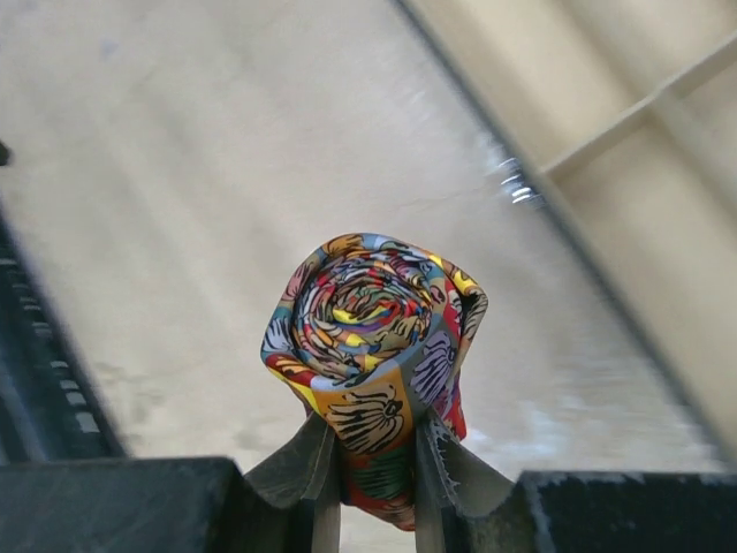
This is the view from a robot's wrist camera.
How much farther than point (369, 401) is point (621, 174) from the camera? by 148 millimetres
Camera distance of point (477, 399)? Estimated at 291 millimetres.
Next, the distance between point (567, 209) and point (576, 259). Approximately 28 millimetres.
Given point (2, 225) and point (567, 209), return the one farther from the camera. The farther one is point (2, 225).
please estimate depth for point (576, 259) I'd estimate 269 millimetres.
